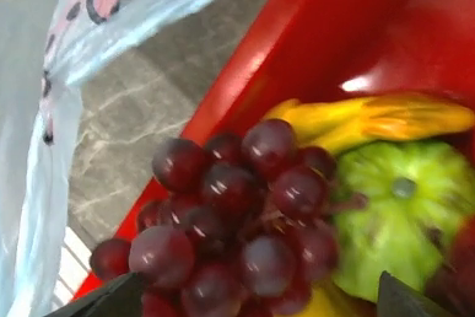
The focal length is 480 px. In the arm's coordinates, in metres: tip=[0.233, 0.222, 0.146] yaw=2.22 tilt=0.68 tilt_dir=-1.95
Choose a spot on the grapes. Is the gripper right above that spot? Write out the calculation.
Grapes: pixel (226, 235)
Going straight down, the gripper lands at: (269, 274)
Error right in the image ≈ -0.017 m
Error up in the image ≈ 0.010 m
Image right, in the arm's axes = (cos(yaw), sin(yaw)) = (cos(2.22), sin(2.22)) = (-0.605, 0.797)
Image up, in the arm's axes = (-sin(yaw), cos(yaw)) = (-0.797, -0.605)
Move = error right × image right + error up × image up = -0.017 × (-0.605, 0.797) + 0.010 × (-0.797, -0.605) = (0.002, -0.020) m
Target = tip + move = (0.233, 0.222) + (0.002, -0.020) = (0.235, 0.202) m
Length of the move = √(0.002² + (-0.020)²) = 0.02010 m
Lined up (within 0.02 m)? 0.02010 ≥ 0.02, so no
